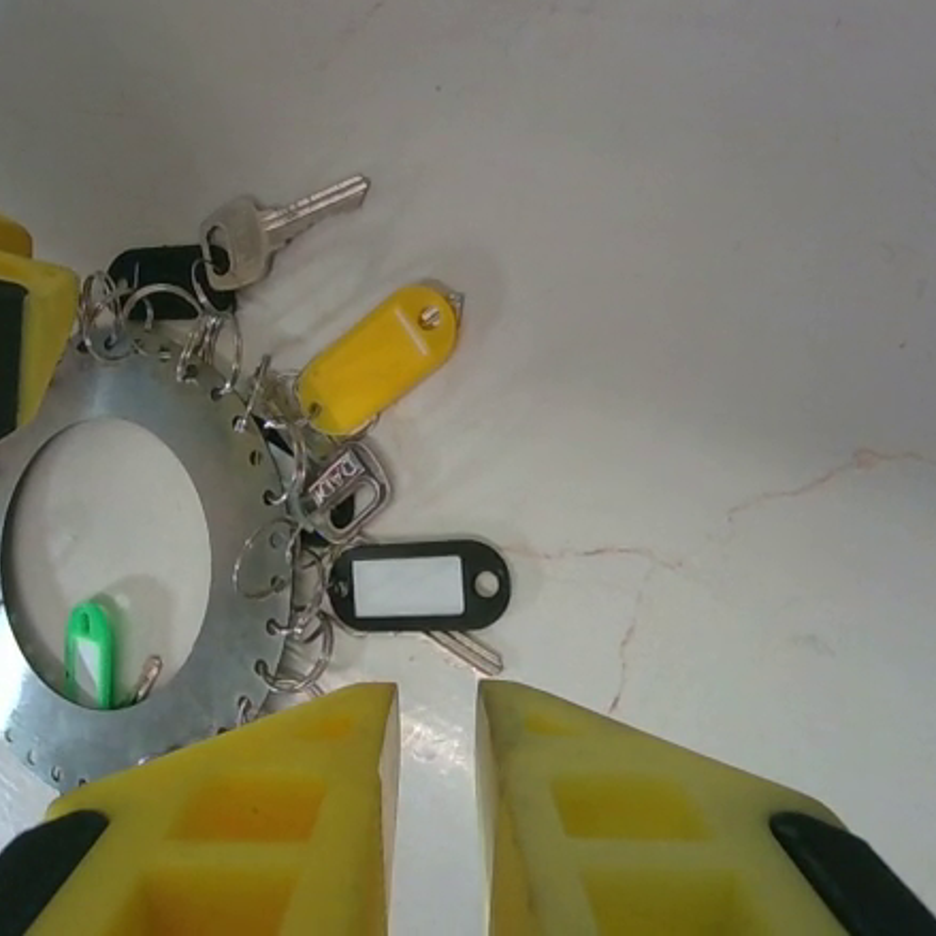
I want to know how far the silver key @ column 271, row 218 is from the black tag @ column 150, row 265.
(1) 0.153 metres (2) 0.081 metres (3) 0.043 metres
(3) 0.043 metres
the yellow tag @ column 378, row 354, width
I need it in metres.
0.022 metres
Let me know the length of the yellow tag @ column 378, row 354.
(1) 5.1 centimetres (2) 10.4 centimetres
(1) 5.1 centimetres
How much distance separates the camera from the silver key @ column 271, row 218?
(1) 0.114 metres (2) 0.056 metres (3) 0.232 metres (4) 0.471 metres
(3) 0.232 metres
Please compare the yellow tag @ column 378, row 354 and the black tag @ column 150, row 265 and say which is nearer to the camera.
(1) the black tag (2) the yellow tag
(2) the yellow tag
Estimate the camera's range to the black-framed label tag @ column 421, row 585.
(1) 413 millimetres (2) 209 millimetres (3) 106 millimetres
(2) 209 millimetres
